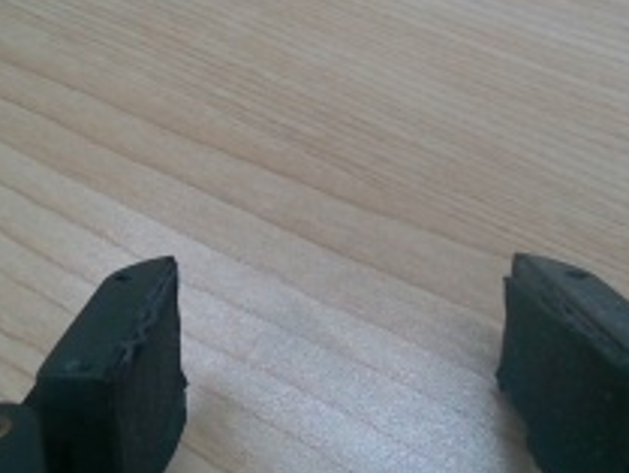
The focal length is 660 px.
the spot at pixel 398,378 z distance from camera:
110 mm.
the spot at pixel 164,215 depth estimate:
135 mm.
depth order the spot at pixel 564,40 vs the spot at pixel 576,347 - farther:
The spot at pixel 564,40.
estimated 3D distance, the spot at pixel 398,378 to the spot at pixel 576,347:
41 mm.
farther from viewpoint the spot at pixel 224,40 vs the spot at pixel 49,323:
The spot at pixel 224,40.
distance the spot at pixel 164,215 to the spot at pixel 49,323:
31 mm.
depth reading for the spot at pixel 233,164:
141 mm.
